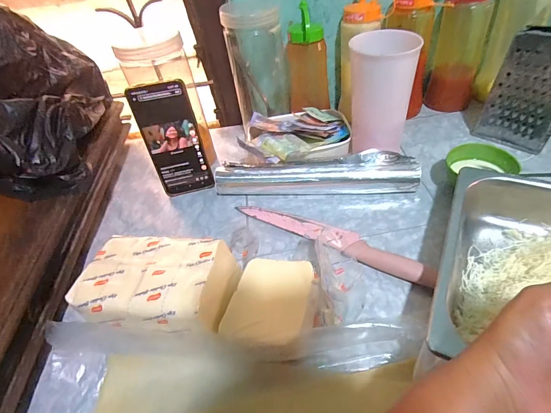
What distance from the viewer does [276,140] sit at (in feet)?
1.599

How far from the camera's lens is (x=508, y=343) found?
189mm

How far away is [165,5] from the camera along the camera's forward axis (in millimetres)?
582

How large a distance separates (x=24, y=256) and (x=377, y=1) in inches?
23.30

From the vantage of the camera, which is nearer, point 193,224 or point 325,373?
point 325,373

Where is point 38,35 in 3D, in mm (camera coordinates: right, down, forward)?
(-339, -246, 491)

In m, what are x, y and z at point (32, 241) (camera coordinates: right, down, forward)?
(-0.265, 0.038, 0.376)

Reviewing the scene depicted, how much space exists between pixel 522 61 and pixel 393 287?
0.396 meters

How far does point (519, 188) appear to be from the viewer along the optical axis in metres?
0.368

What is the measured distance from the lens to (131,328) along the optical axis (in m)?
0.326

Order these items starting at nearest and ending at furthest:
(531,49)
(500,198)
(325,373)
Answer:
1. (325,373)
2. (500,198)
3. (531,49)

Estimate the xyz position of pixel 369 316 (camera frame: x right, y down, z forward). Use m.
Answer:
(0.103, 0.120, 0.336)

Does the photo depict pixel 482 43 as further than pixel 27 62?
Yes

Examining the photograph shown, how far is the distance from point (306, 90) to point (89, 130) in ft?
1.146

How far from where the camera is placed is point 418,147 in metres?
0.546

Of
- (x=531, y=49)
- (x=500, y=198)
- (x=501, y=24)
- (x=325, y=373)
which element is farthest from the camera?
(x=501, y=24)

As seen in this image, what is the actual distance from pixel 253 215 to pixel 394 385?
0.280 meters

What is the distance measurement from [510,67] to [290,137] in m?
0.354

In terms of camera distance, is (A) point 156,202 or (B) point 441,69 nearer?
(A) point 156,202

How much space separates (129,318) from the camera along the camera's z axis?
312 millimetres

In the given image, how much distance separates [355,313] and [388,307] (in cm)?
3.8

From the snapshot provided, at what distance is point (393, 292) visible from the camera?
35.4 centimetres

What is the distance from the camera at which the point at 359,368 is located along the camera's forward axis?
0.303 metres
